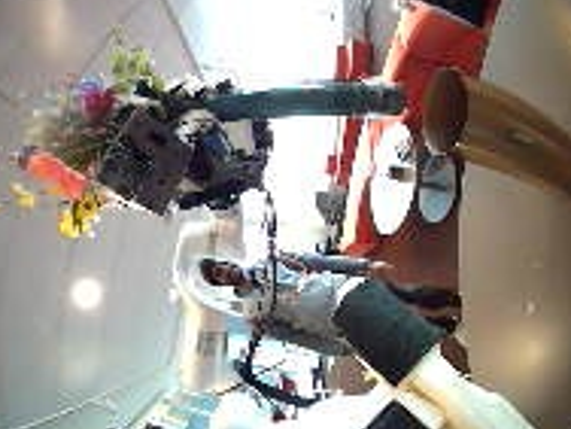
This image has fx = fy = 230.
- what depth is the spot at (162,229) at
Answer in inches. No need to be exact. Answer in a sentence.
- The range from the camera to the spot at (162,229) is 111 in.
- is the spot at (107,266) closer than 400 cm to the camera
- yep
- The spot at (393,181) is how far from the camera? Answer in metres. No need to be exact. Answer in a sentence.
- In this image, the depth of the spot at (393,181) is roughly 1.73 m.
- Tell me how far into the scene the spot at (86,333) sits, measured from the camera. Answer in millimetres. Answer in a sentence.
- The camera sees the spot at (86,333) at a depth of 1473 mm.
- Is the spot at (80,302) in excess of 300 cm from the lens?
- nope
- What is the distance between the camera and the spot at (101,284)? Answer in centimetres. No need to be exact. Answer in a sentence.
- The spot at (101,284) appears at a camera distance of 174 cm.
